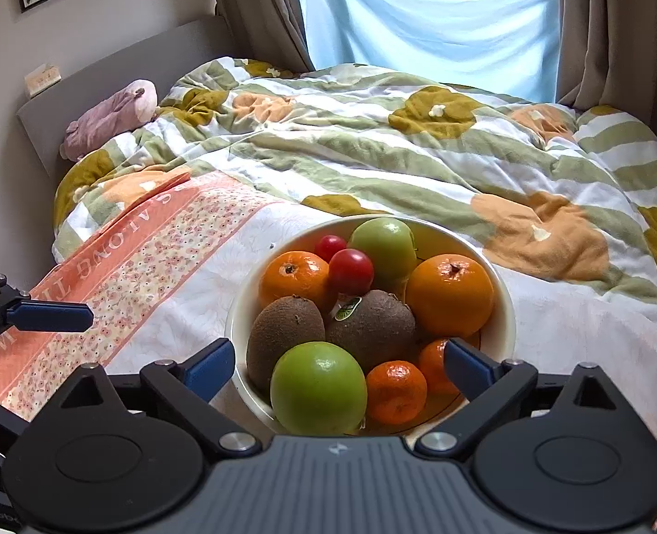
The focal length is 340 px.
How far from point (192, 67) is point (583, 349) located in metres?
1.660

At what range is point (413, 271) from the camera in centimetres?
23.7

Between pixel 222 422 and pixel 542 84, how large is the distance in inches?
58.94

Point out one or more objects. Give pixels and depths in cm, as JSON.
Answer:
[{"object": "purple plush toy", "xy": [111, 116], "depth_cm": 93.6}, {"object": "cream bowl", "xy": [504, 314], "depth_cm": 20.8}]

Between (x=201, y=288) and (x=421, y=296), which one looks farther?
(x=201, y=288)

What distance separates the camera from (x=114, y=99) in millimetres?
964

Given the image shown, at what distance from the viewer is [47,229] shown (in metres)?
0.943

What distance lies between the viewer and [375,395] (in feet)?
0.600

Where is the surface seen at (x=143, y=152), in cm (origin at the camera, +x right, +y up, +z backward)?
(-58.8, 35.9, -92.7)

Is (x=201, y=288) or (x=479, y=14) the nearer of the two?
(x=201, y=288)

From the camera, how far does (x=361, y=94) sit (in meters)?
1.051

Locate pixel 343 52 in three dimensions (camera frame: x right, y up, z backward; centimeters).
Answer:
(7.0, 103.1, -141.8)

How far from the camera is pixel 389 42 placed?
127.0 centimetres

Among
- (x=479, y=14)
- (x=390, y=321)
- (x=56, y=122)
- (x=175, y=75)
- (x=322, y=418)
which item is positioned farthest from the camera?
(x=175, y=75)

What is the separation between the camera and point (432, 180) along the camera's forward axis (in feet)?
2.152

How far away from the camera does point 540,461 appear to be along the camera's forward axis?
0.045 meters

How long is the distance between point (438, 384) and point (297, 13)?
1669mm

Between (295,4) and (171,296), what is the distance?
60.73 inches
